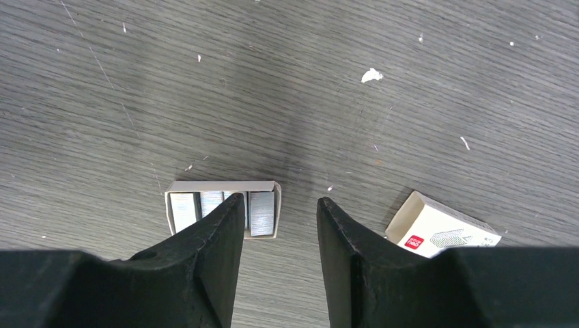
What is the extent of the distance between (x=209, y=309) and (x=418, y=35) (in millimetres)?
142

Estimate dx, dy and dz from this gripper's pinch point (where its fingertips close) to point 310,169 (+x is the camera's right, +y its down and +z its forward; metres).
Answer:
(0.016, -0.017, 0.012)

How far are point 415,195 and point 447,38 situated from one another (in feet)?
0.266

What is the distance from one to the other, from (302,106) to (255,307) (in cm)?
13.8

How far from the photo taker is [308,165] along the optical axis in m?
0.160

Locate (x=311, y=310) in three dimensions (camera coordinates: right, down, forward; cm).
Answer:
(1.7, 9.7, 20.1)

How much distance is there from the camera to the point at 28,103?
14.3 cm

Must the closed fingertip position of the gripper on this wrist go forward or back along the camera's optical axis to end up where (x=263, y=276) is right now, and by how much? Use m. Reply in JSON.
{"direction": "forward", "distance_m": 0.039}

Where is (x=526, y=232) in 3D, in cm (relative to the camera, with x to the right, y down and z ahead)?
(15.0, 4.0, 18.2)

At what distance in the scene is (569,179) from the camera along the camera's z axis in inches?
6.65

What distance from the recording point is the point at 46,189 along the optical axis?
16.0cm

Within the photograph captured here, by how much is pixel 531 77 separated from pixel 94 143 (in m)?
0.224

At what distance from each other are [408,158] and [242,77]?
0.320ft

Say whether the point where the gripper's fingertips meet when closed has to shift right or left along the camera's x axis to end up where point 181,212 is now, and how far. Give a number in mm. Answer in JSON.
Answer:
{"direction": "left", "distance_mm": 51}

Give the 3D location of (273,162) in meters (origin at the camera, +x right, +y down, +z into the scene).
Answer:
(-0.007, -0.003, 0.159)

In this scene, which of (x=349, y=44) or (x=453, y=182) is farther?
(x=453, y=182)

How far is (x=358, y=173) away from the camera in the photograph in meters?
0.163

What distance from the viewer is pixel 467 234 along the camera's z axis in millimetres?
161

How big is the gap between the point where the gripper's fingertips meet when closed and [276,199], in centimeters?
0.9

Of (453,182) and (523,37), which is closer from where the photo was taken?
(523,37)

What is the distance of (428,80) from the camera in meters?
0.145

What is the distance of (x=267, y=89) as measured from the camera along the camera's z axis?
144mm

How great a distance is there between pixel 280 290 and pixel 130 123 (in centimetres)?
13.5

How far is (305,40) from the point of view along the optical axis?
0.448 ft
